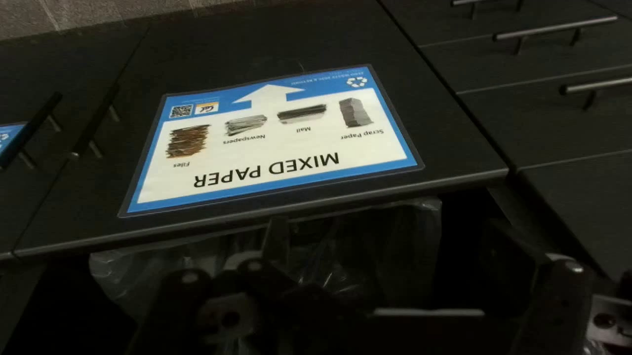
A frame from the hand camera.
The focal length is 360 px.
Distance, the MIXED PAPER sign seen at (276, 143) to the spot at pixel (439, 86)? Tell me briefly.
The distance is about 21.5 cm.

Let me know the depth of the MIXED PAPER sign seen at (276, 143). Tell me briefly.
Maybe 39.4 cm.

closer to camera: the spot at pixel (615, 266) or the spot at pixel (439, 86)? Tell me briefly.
The spot at pixel (615, 266), it seems.

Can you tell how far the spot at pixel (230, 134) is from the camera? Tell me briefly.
Approximately 41.6 cm.

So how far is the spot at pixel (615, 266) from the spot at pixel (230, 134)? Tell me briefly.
It's about 36.7 cm.

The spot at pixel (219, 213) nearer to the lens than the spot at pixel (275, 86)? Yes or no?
yes

